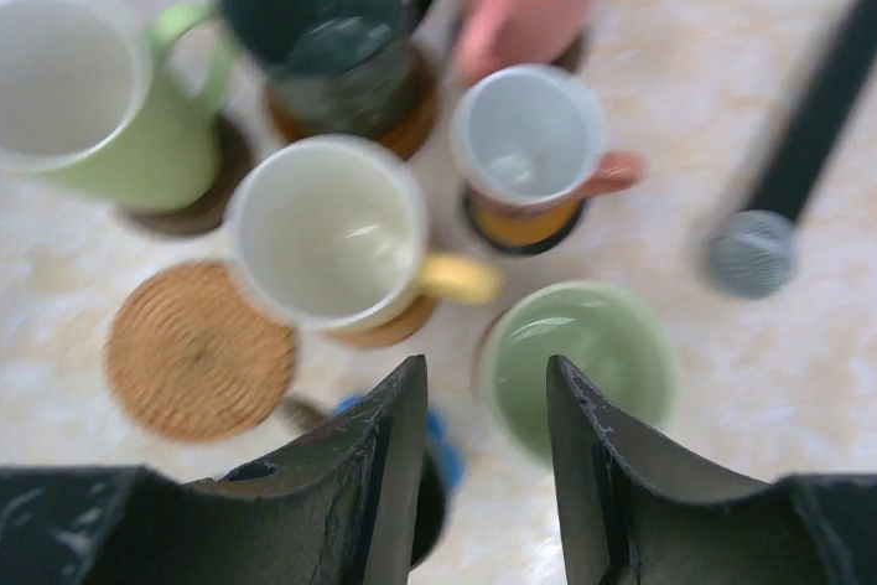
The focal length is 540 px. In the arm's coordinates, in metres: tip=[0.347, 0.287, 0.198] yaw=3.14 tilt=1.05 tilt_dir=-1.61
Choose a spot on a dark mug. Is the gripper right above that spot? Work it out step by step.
Dark mug: pixel (325, 39)
Going straight down, the gripper lands at: (476, 372)
Offset right in the image ≈ -0.094 m
Offset up in the image ≈ 0.205 m
Image right, in the arm's axes = (cos(yaw), sin(yaw)) = (cos(3.14), sin(3.14)) = (-1.000, 0.002)
Image up, in the arm's axes = (-sin(yaw), cos(yaw)) = (-0.002, -1.000)
Move = offset right * image right + offset up * image up = -0.094 * (-1.000, 0.002) + 0.205 * (-0.002, -1.000) = (0.094, -0.205) m
Goal = tip + move = (0.347, 0.287) + (0.094, -0.205) = (0.441, 0.082) m
Length of the move = sqrt(0.094^2 + (-0.205)^2) = 0.226 m
Lined up (within 0.02 m)? 0.226 >= 0.02, so no
